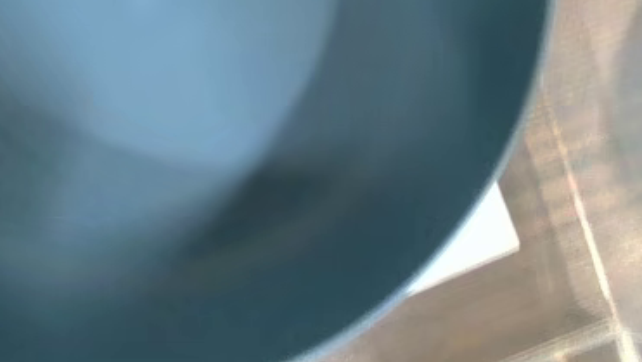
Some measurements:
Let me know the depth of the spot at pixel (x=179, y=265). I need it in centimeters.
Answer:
16.8 centimeters or so.
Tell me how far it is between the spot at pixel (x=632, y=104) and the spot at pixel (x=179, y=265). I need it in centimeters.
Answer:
I'd say 15.6 centimeters.
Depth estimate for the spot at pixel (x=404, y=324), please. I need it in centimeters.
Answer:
The depth is 19.4 centimeters.
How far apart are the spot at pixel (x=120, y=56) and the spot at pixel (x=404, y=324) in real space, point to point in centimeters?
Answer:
Straight line: 12.9 centimeters.
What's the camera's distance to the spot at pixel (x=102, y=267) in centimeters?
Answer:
Maybe 16.4 centimeters.
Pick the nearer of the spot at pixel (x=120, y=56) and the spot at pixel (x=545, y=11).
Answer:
That's the spot at pixel (x=545, y=11).
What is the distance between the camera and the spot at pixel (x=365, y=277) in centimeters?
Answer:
Close to 14.2 centimeters.
